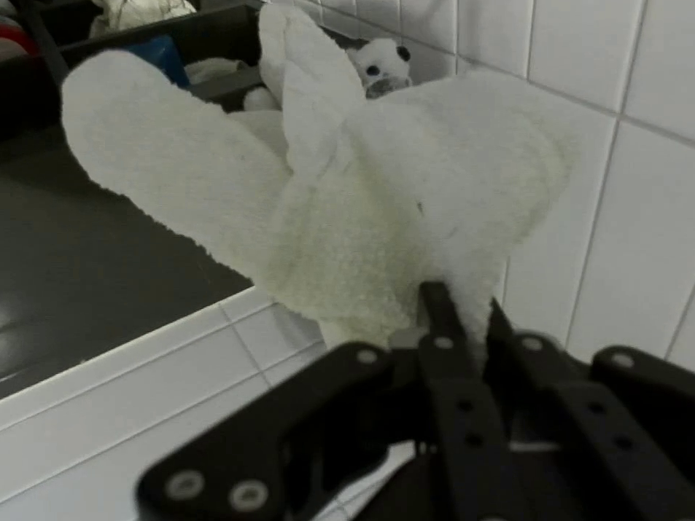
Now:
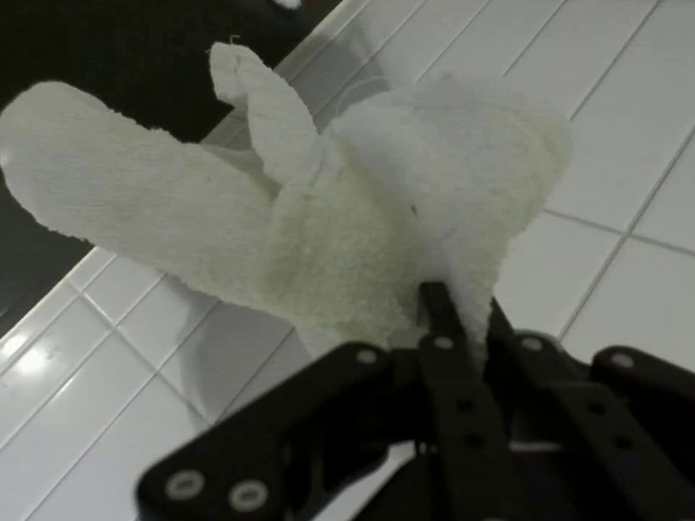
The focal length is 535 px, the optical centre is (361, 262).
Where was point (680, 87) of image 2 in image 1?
out of view
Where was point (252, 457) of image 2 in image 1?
on the gripper
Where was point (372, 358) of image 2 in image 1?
on the gripper
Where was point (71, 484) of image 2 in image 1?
out of view
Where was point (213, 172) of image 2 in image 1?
moved
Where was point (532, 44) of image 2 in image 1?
hidden
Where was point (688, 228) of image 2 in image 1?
out of view
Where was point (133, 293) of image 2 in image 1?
[32, 473]
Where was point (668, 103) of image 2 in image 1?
out of view
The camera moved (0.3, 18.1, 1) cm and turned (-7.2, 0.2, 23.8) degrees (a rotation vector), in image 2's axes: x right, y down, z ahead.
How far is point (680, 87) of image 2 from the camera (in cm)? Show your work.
Same point in image 1: out of view, so can't triangulate
Estimated depth ≈ 34.4 cm
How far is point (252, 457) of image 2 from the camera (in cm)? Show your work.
Same point in image 1: it moves with the camera, so can't triangulate
Estimated depth ≈ 8.8 cm
